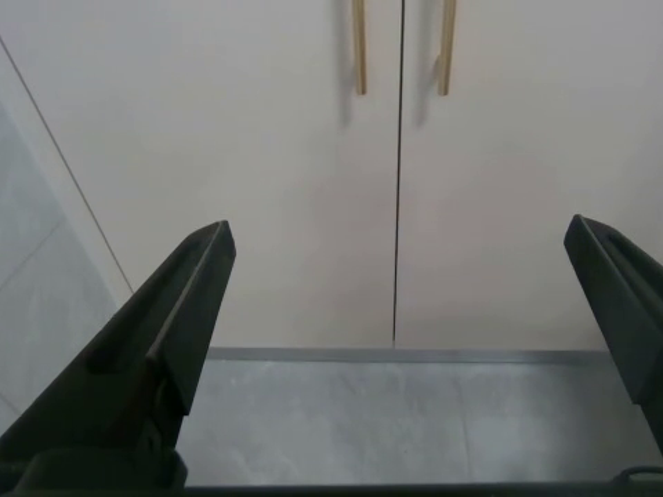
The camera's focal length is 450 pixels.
Roughly how far is the spot at pixel x=636, y=436 from the spot at pixel x=513, y=69 in the actual scene, in cm?
Answer: 68.5
Between the spot at pixel x=293, y=410 and the spot at pixel x=83, y=87, which is further from where the shot was taken?
Answer: spot at pixel x=293, y=410
Find the distance between the spot at pixel x=562, y=200 and the camera. (Unit: cm)
Answer: 53.8
Depth to the spot at pixel x=270, y=344, please. (Unit: cm)
Answer: 77.7
